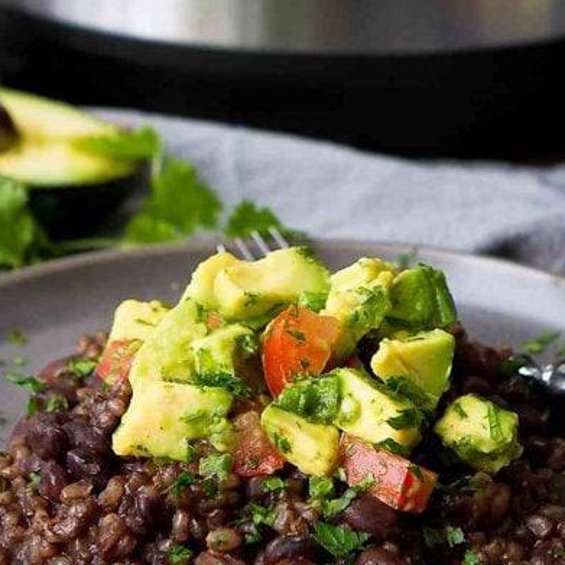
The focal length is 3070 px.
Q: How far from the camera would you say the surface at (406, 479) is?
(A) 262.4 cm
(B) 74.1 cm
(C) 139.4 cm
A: (B)
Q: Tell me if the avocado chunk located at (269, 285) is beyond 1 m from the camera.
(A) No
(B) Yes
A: (A)
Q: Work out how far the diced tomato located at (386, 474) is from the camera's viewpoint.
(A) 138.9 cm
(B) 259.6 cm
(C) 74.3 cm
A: (C)
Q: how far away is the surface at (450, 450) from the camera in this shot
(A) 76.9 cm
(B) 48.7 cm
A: (A)
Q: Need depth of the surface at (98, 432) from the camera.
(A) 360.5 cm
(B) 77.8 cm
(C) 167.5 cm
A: (B)
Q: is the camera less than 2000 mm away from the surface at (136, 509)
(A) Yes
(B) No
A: (A)
